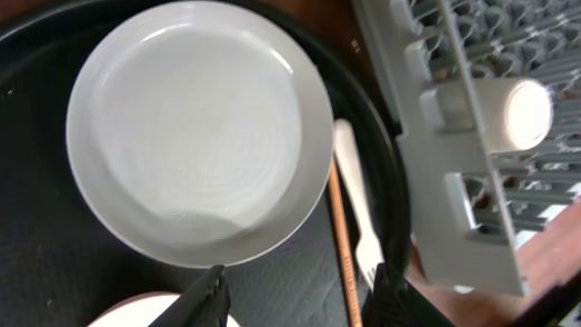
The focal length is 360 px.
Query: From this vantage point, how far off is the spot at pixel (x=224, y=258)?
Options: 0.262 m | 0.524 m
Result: 0.262 m
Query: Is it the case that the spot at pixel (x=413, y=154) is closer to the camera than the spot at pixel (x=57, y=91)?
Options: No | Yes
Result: No
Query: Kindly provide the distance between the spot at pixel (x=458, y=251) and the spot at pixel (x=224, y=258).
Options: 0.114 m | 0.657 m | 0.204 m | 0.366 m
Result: 0.204 m
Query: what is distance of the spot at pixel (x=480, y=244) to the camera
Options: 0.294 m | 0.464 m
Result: 0.294 m
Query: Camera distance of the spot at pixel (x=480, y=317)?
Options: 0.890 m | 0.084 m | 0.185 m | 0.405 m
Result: 0.405 m
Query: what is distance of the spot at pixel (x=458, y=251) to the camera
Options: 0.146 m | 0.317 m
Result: 0.317 m
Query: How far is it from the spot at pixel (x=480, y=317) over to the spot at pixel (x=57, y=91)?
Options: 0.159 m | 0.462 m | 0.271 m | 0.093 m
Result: 0.462 m
